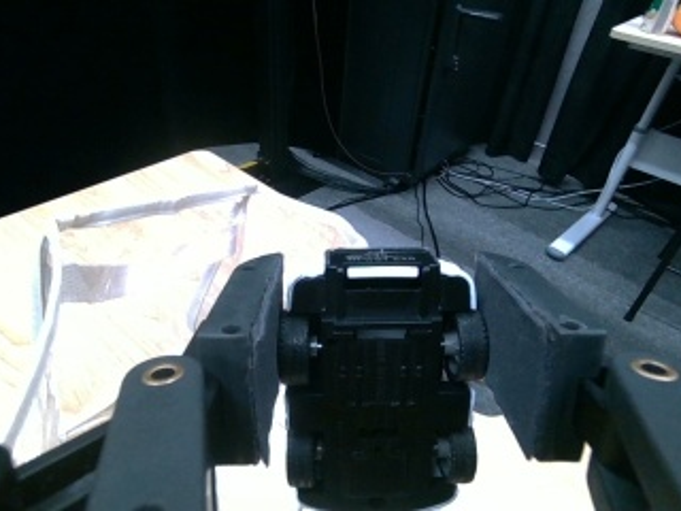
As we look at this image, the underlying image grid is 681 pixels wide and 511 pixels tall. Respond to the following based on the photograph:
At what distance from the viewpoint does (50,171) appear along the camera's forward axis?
1.20 m

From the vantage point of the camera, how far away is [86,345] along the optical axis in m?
0.41

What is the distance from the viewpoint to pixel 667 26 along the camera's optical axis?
1.25 meters

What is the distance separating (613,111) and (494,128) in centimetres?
47.7

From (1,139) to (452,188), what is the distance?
1517 mm

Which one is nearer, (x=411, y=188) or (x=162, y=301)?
(x=162, y=301)

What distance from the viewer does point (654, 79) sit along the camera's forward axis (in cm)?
162.3

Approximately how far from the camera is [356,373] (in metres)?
0.09

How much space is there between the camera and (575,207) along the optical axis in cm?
188.4

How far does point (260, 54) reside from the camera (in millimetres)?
1491

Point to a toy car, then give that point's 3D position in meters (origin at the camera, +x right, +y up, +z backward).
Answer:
[375,363], at (0.007, -0.021, -0.092)

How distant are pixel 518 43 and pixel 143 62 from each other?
1.43 meters

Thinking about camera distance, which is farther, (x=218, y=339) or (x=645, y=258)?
(x=645, y=258)

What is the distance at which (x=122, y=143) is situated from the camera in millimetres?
1318

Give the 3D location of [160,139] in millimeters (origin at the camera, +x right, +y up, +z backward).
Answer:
(-550, 355, -1412)

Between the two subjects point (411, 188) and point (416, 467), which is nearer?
point (416, 467)

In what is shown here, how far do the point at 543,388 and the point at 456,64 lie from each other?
5.584 ft

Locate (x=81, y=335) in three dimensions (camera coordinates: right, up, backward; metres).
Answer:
(-0.238, -0.073, -0.423)
